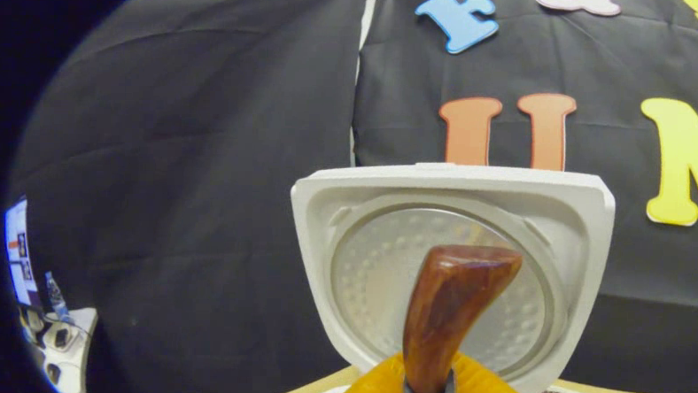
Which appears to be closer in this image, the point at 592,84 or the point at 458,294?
the point at 458,294

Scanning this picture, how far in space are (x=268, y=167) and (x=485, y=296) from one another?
0.744 meters

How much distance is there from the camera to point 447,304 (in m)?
0.077

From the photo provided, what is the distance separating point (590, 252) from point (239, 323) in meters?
1.004

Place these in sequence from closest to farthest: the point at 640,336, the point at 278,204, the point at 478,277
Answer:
the point at 478,277 < the point at 640,336 < the point at 278,204

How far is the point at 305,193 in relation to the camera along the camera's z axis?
211mm

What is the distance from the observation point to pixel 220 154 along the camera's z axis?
83.8 centimetres

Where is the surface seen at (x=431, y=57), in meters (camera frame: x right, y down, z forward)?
(0.180, -0.416, 0.628)

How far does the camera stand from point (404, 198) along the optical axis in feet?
0.563

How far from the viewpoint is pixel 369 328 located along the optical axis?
0.683 ft

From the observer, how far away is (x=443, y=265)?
0.078 meters

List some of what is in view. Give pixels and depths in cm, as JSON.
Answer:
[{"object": "wooden spoon", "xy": [446, 305], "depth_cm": 7.7}]

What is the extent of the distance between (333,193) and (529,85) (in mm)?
523

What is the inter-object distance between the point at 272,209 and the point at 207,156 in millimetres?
336

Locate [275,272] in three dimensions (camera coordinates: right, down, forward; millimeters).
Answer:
(-219, 230, 759)

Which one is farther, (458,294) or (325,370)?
(325,370)

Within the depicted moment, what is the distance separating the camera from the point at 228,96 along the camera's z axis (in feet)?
2.770

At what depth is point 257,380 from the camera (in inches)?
31.95
